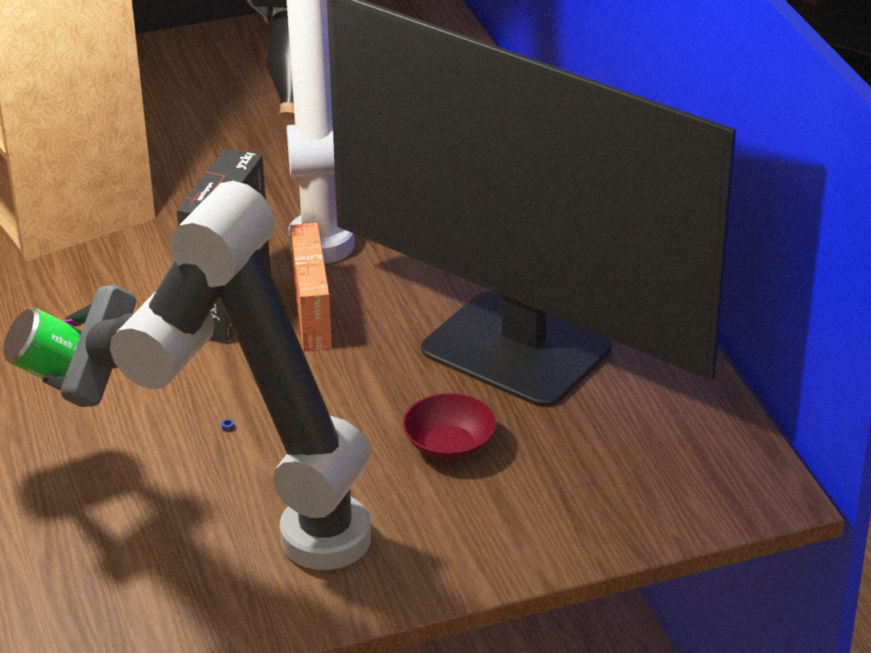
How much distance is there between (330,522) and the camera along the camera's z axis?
8.427 feet

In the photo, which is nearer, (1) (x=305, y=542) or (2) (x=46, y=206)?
(1) (x=305, y=542)

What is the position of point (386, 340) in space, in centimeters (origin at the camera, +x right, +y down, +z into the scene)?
(-6.7, 1.9, 294.6)

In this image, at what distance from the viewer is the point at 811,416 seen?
2707mm

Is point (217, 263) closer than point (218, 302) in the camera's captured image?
Yes

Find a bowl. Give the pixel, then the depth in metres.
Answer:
[448,425], 2.794 metres

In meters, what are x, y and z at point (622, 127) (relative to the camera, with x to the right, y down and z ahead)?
(0.225, -0.240, 2.604)

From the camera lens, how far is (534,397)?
9.284 feet

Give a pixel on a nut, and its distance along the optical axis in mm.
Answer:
(227, 425), 2793 mm

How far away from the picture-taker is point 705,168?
2.559m

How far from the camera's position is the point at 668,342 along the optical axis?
8.993 ft

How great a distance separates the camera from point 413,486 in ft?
8.882

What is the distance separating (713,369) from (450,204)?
1.364 feet

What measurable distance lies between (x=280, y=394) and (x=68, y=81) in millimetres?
736

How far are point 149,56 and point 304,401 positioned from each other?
1248 mm

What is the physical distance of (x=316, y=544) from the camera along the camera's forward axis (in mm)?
2573

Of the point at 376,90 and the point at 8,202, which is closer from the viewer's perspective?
the point at 376,90

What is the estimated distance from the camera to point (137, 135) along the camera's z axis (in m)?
3.092

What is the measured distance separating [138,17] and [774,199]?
1.356m
